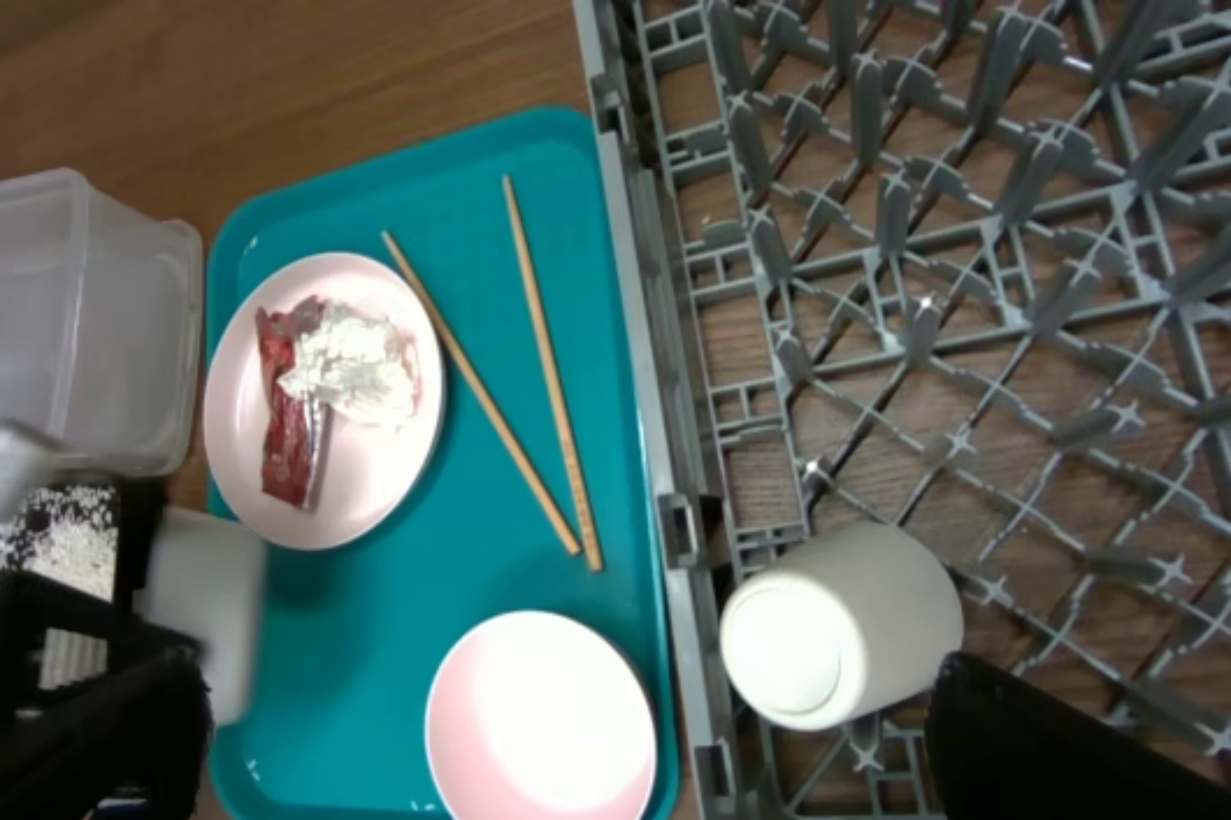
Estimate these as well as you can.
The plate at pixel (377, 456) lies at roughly 465 millimetres from the camera.
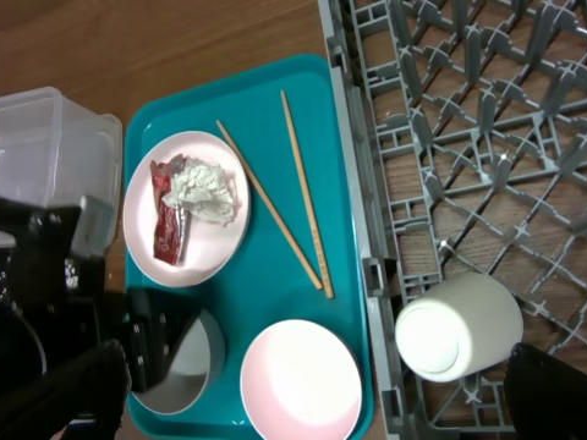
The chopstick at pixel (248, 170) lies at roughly 460 millimetres from the camera.
